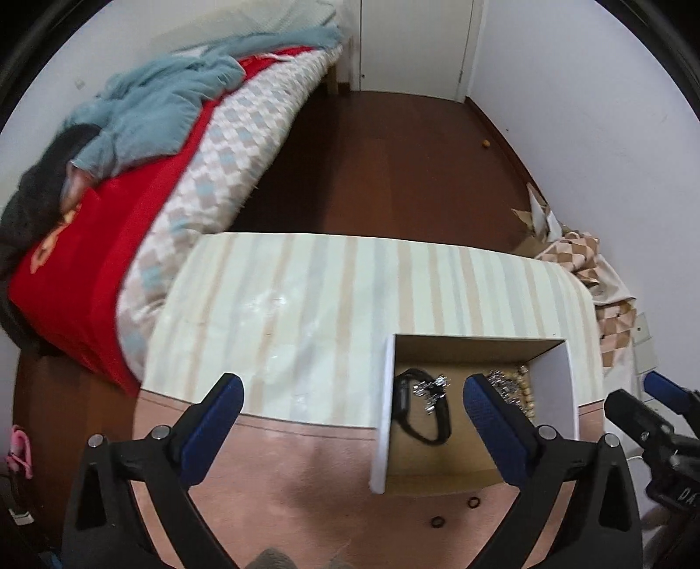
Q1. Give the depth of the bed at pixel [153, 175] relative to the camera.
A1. 34.3 centimetres.

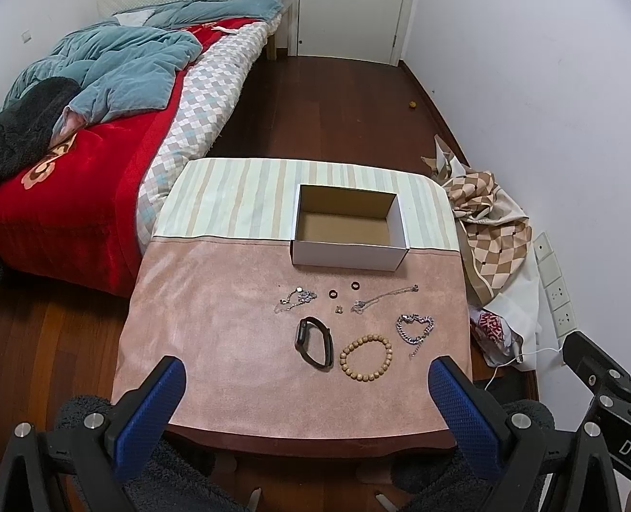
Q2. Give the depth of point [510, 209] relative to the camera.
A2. 86.4 centimetres.

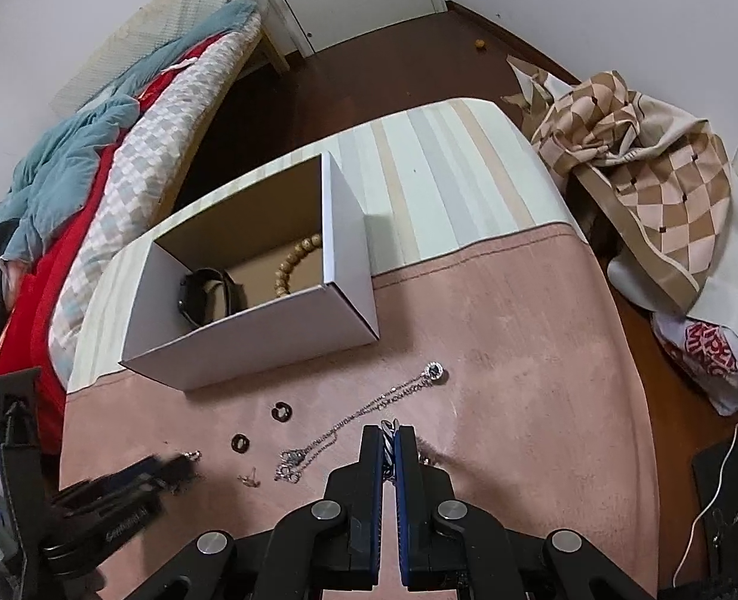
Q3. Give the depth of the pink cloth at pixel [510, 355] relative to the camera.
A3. 20.0 centimetres.

